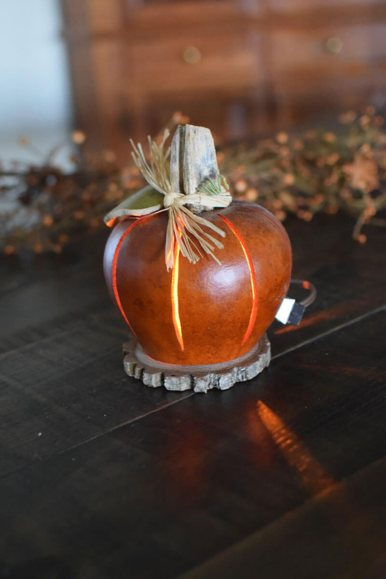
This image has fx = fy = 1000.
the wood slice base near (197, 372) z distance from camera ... 63.8 cm.
